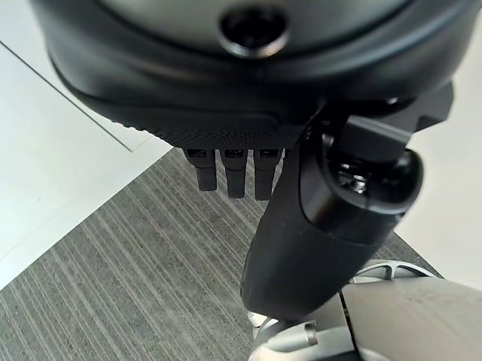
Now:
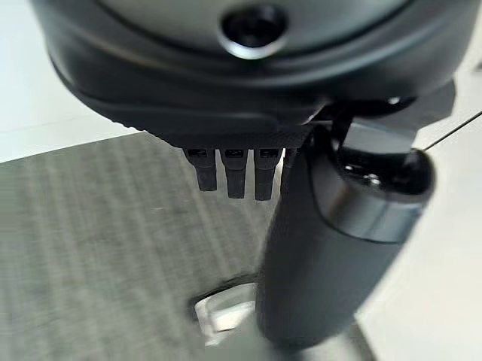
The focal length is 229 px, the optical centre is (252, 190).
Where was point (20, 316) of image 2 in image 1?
[133, 337]
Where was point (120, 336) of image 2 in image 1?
[213, 326]
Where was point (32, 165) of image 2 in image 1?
[87, 221]
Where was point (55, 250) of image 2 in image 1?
[136, 280]
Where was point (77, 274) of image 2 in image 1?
[160, 292]
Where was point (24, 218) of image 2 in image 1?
[102, 264]
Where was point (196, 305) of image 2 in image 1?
hidden
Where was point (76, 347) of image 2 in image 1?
[184, 346]
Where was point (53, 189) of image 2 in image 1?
[111, 233]
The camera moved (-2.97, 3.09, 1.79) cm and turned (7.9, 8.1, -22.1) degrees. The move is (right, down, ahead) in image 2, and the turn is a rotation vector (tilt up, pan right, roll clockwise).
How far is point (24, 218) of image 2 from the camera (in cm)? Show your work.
Same point in image 1: (102, 264)
Lens distortion: small
Corrected for the turn = (102, 264) rotated by (-7.9, -8.1, 22.1) degrees = (16, 231)
Parallax in y = 231 − 218 = 13 px
Pixels from centre = 231 − 190 = 41 px
Depth = (focal length × move down − pixels from centre × move ahead) / parallax = (229 × 3.09 − 41 × 1.79) / 13 = (707.61 − 73.39) / 13 = 634.22 / 13 = 48.8 cm
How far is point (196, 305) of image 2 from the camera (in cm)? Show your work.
Same point in image 1: hidden, so can't triangulate
Depth ≈ 49.5 cm
